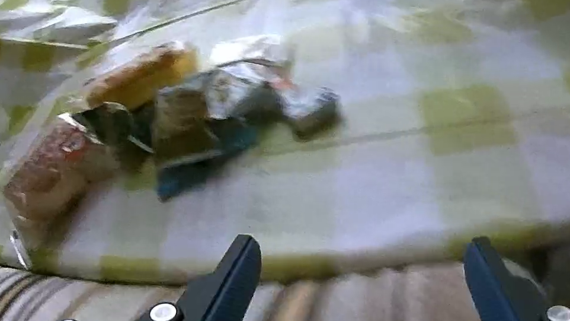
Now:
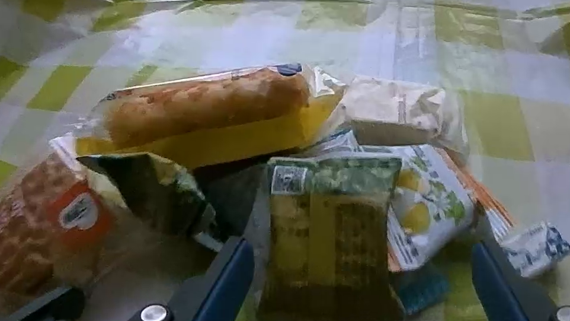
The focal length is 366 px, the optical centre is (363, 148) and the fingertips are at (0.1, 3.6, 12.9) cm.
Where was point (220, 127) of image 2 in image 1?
[138, 82]
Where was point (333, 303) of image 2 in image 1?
[183, 145]
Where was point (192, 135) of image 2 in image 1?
[125, 90]
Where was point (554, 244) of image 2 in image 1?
[325, 96]
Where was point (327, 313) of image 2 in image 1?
[181, 151]
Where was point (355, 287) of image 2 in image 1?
[189, 131]
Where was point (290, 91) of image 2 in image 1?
[168, 55]
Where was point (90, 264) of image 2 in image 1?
[82, 174]
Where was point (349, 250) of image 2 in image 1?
[184, 113]
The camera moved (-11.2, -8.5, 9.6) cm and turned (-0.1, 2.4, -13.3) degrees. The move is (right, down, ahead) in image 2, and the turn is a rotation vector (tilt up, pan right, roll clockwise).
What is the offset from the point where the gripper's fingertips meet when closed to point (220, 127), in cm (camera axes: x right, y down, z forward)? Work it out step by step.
In image 1: (138, 82)
Lens distortion: too large to triangulate
Estimated depth ≈ 14.4 cm
Right of the camera ≈ -5.9 cm
Down from the camera ≈ -0.9 cm
Offset = (right, down, depth) - fingertips = (-5.9, -0.9, 14.4) - (0.1, 3.6, 12.9) = (-6.0, -4.5, 1.5) cm
Would the fingertips close on that exact spot? no
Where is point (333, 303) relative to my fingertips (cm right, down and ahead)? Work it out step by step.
In image 1: (183, 145)
Lens distortion: too large to triangulate
Estimated depth ≈ 11.6 cm
Right of the camera ≈ -1.0 cm
Down from the camera ≈ 5.3 cm
Offset = (right, down, depth) - fingertips = (-1.0, 5.3, 11.6) - (0.1, 3.6, 12.9) = (-1.1, 1.7, -1.3) cm
Would the fingertips close on that exact spot? maybe
